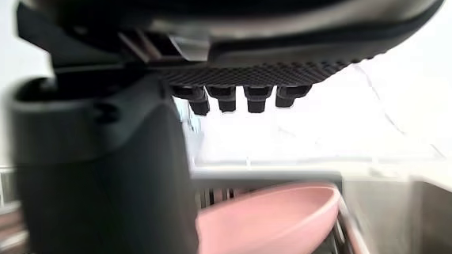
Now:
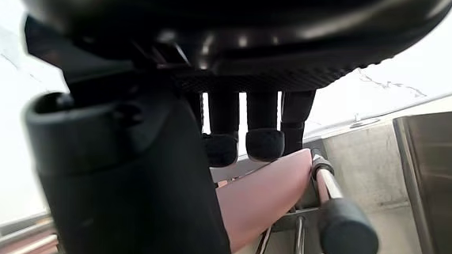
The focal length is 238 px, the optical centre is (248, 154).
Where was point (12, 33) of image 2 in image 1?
out of view
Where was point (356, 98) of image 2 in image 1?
[377, 142]
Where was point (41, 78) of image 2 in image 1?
hidden
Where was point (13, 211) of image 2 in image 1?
hidden
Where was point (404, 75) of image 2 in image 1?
[426, 132]
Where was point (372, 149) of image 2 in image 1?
[387, 200]
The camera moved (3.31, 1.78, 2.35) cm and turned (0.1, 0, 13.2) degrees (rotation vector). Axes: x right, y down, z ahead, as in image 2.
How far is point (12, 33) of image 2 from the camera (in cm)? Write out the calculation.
In image 1: out of view, so can't triangulate
Depth ≈ 50.4 cm
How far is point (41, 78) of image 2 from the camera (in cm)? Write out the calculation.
In image 1: hidden, so can't triangulate
Depth ≈ 50.3 cm
